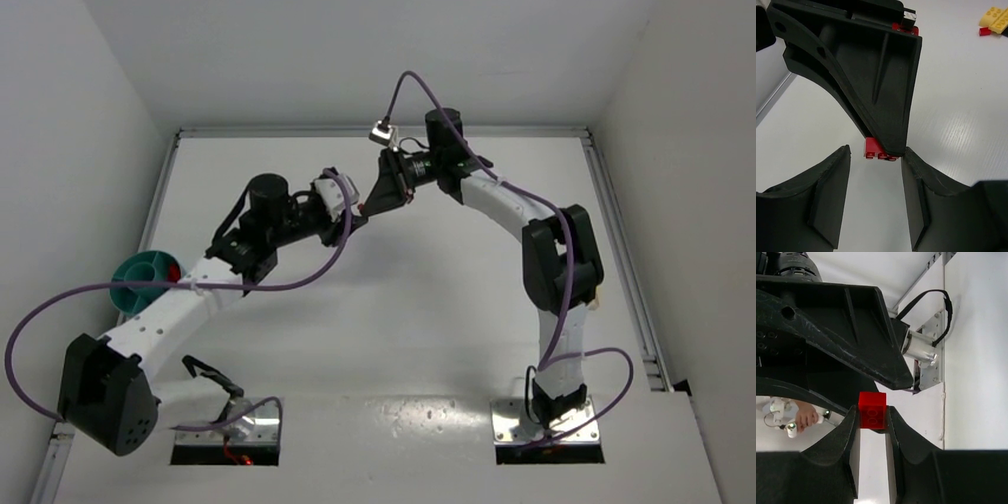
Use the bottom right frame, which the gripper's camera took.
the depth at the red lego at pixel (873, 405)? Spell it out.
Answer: thirteen centimetres
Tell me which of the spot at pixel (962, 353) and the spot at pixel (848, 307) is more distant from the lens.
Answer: the spot at pixel (962, 353)
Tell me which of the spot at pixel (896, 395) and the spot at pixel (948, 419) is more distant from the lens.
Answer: the spot at pixel (896, 395)
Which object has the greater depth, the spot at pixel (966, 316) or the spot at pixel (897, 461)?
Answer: the spot at pixel (966, 316)
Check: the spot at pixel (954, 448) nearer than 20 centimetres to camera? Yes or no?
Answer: no
